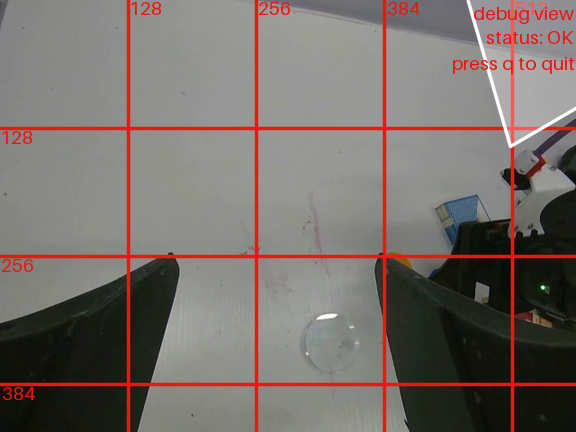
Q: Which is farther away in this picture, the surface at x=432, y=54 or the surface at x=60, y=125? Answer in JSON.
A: {"value": "surface at x=432, y=54"}
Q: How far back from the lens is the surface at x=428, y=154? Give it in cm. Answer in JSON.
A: {"value_cm": 54.4}
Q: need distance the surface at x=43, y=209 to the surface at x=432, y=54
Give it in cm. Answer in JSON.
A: {"value_cm": 65.9}
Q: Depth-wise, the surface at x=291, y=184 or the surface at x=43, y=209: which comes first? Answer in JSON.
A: {"value": "surface at x=43, y=209"}
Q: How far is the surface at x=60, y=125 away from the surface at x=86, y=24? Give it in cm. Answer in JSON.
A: {"value_cm": 16.8}
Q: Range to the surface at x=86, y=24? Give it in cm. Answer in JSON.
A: {"value_cm": 47.9}
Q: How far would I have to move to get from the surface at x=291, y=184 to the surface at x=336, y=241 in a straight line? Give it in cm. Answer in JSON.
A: {"value_cm": 9.5}
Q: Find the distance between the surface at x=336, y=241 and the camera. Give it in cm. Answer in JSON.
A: {"value_cm": 44.8}
